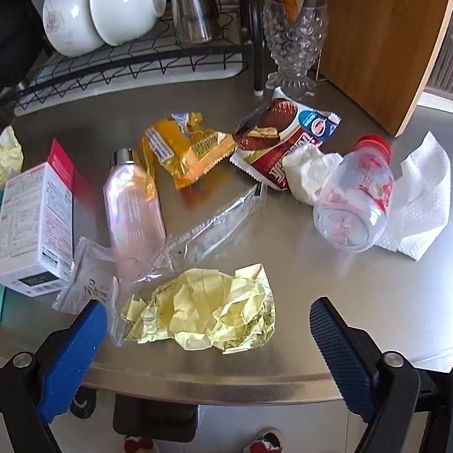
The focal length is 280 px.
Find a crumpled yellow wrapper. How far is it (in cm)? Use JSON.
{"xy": [208, 312], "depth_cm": 16.6}
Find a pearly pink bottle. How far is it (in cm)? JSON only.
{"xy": [135, 207], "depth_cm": 25.3}
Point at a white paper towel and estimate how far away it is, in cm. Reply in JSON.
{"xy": [422, 198], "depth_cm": 19.1}
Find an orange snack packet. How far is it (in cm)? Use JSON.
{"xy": [189, 148], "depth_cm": 23.9}
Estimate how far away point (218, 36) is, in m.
0.343
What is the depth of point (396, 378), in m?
0.057
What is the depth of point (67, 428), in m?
0.830
